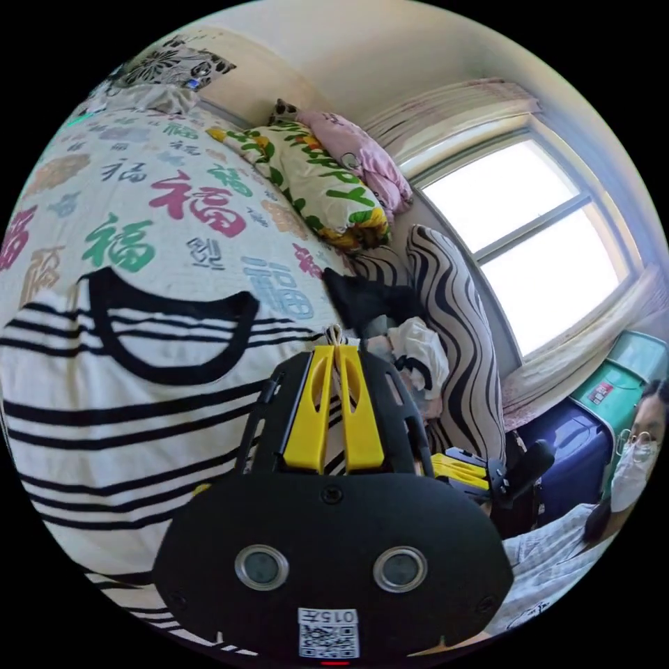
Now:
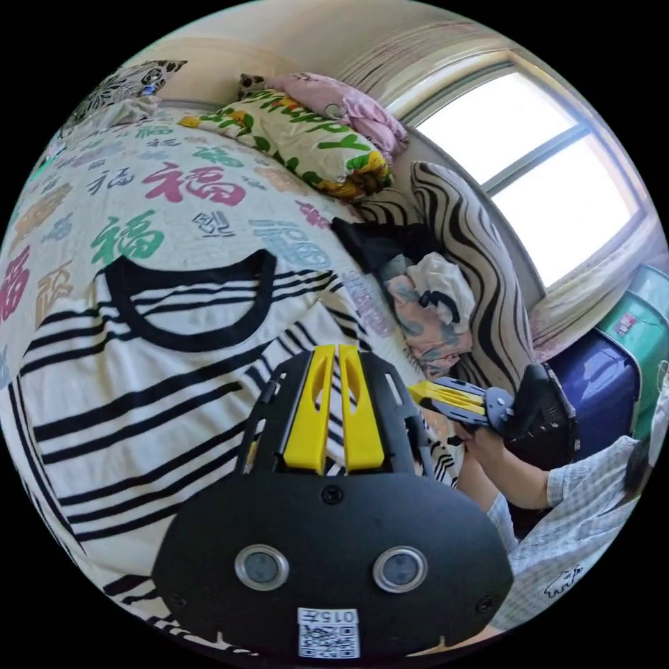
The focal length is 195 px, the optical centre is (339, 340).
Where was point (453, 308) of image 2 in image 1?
[426, 375]
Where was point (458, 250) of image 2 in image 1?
[440, 318]
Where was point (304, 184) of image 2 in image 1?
[305, 227]
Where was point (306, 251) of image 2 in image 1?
[292, 298]
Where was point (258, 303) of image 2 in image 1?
[233, 346]
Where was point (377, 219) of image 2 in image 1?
[368, 275]
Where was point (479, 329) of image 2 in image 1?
[450, 397]
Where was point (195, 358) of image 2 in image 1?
[161, 390]
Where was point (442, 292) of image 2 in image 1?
[418, 359]
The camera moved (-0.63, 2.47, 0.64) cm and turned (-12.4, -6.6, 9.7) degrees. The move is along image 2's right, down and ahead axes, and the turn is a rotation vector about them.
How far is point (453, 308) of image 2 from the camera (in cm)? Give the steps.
Match in image 1: (426, 375)
Lens distortion: too large to triangulate
Estimated depth ≈ 41.3 cm
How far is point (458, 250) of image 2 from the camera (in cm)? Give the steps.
Match in image 1: (440, 318)
Lens distortion: too large to triangulate
Estimated depth ≈ 50.0 cm
